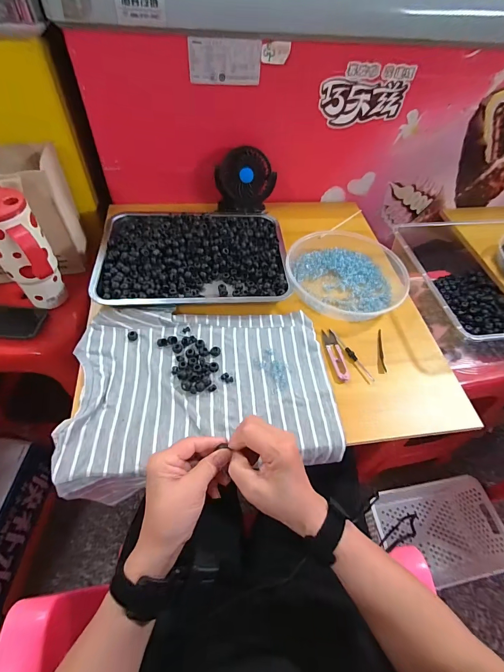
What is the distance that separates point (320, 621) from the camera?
0.388 meters

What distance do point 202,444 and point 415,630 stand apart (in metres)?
0.261

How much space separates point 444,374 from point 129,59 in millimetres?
736

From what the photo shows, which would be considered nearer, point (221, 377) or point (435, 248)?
point (221, 377)

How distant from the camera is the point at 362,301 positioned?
2.043 ft

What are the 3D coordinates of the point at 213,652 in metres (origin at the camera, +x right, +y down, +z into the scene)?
(-0.039, 0.323, 0.341)

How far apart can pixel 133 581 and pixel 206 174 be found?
0.706m

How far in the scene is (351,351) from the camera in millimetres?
553

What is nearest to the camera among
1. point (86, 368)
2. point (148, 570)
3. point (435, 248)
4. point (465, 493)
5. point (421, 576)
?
point (148, 570)

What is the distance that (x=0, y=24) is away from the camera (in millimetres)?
509

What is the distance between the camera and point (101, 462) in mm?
426

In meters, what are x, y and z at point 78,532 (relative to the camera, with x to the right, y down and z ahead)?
(-0.432, 0.490, 0.832)

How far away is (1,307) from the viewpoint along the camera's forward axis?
746mm

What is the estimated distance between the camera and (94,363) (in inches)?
20.07

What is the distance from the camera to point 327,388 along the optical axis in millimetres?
511

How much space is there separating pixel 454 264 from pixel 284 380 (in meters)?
0.860

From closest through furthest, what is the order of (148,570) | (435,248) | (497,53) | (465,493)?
(148,570) → (497,53) → (465,493) → (435,248)

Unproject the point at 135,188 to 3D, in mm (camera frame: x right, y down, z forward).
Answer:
(-253, -322, 727)

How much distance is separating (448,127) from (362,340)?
557 mm

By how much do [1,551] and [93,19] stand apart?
97.9 cm

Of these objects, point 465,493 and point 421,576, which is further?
point 465,493

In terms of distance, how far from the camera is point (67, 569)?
2.630ft

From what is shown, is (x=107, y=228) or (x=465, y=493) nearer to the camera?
(x=107, y=228)
